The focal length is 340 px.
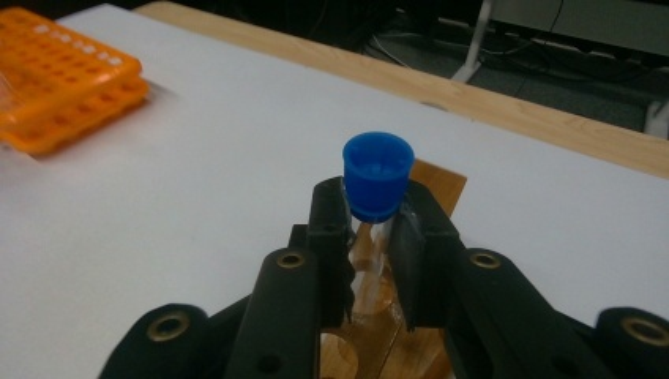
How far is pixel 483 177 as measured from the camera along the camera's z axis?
283 mm

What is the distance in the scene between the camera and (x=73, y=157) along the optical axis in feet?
0.993

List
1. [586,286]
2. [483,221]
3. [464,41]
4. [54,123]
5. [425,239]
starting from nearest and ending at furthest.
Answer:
[425,239], [586,286], [483,221], [54,123], [464,41]

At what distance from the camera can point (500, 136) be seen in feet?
1.046

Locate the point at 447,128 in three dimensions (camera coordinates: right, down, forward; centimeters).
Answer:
(10.9, -5.8, 32.8)

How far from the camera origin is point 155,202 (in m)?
0.266

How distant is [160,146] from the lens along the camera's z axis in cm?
31.2

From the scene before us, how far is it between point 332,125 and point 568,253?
0.217m

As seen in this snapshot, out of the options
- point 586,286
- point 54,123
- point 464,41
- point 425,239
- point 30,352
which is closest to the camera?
point 425,239

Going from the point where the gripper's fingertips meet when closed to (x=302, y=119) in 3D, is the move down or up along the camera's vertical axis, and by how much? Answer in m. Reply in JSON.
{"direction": "up", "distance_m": 0.075}

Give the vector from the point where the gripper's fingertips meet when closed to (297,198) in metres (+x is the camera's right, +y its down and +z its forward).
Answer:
(-0.037, 0.001, 0.157)

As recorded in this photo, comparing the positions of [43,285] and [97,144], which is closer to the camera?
[43,285]

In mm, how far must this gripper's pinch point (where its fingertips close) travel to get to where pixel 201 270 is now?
156

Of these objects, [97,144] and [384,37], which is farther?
[384,37]

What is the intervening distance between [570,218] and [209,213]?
0.270 m

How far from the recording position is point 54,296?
8.42 inches

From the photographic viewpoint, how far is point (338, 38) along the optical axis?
1586mm

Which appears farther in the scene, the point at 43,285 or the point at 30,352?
the point at 43,285

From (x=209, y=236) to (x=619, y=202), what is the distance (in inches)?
12.27

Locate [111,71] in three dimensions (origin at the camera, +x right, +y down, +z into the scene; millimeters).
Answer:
(-205, -108, 313)

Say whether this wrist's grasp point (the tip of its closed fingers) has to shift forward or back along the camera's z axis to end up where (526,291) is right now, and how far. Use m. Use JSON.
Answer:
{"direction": "back", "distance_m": 0.051}

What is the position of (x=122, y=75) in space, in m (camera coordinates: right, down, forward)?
(-0.197, -0.106, 0.318)

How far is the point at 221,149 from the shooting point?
0.310 metres

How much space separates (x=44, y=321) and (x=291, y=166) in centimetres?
19.0

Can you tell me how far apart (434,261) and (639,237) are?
25.7cm

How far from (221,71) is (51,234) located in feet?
0.797

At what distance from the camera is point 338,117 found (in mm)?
341
